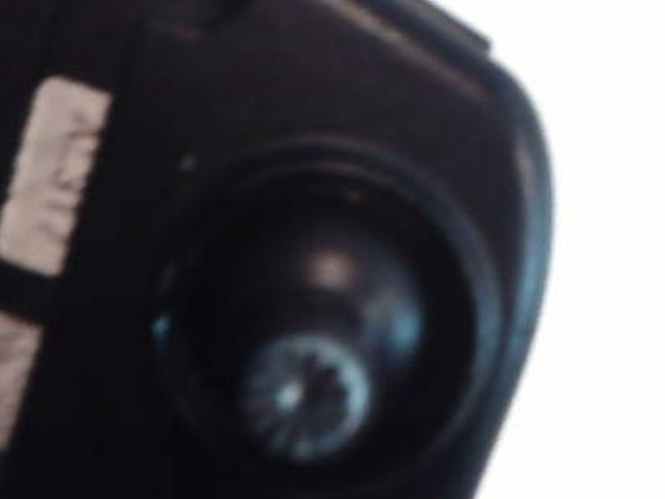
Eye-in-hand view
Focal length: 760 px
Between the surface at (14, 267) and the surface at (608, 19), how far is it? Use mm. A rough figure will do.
79 mm
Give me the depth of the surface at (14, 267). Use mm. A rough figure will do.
79 mm
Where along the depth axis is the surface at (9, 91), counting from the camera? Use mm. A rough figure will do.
78 mm
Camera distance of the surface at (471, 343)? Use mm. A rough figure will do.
69 mm
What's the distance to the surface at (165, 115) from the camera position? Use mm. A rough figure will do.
69 mm
